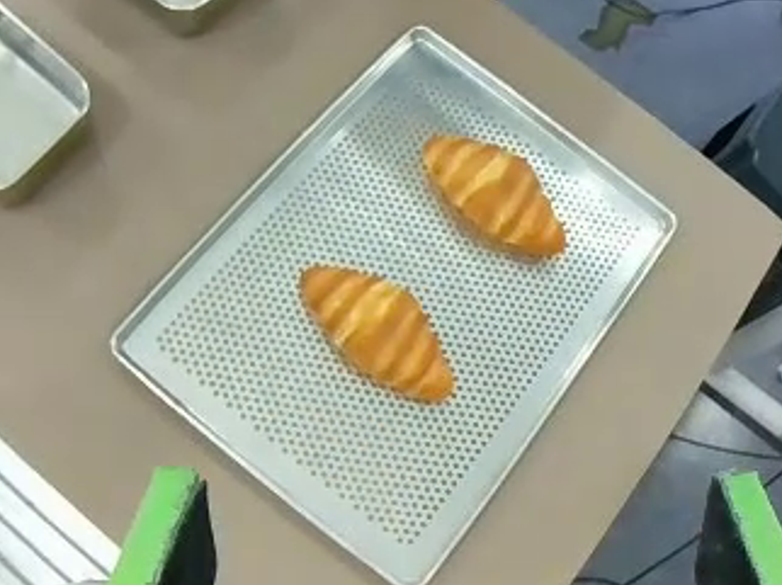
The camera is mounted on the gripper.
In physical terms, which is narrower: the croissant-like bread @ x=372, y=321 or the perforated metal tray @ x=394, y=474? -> the croissant-like bread
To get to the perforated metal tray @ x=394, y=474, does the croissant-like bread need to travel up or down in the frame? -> down
